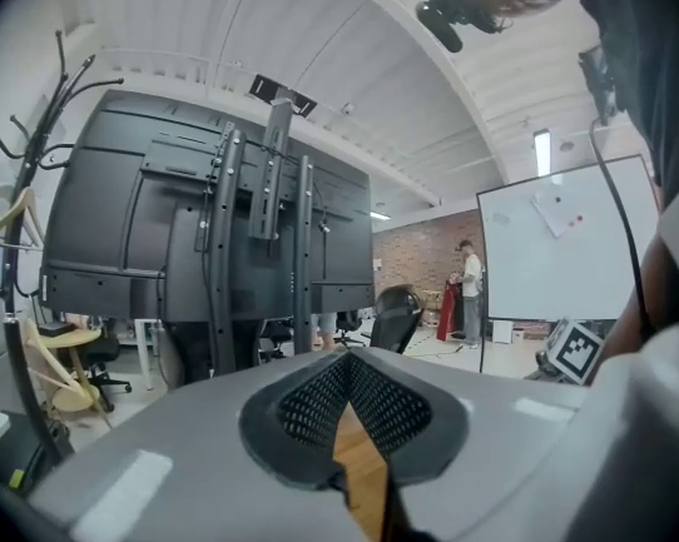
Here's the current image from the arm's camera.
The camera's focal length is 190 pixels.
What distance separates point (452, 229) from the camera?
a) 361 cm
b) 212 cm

a

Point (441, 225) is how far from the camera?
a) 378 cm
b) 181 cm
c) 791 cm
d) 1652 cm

a

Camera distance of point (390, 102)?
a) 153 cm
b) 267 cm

a

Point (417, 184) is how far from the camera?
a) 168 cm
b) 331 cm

b

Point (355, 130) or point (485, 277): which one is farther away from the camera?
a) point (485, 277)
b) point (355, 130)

b

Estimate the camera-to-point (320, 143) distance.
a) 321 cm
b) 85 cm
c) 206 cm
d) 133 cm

c

